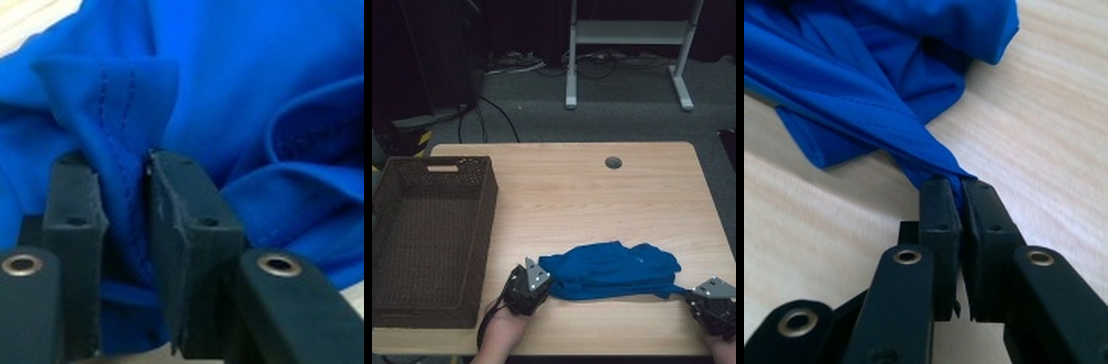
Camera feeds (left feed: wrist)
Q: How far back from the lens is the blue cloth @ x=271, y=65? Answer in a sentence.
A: Looking through the camera, the blue cloth @ x=271, y=65 is about 0.127 metres away.
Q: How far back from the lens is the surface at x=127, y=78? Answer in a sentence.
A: Looking through the camera, the surface at x=127, y=78 is about 0.102 metres away.
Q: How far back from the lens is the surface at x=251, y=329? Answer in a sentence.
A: Looking through the camera, the surface at x=251, y=329 is about 0.070 metres away.
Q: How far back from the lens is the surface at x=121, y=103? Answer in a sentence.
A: Looking through the camera, the surface at x=121, y=103 is about 0.103 metres away.
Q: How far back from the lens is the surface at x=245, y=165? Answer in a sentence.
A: Looking through the camera, the surface at x=245, y=165 is about 0.114 metres away.
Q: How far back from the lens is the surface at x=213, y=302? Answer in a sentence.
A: Looking through the camera, the surface at x=213, y=302 is about 0.080 metres away.
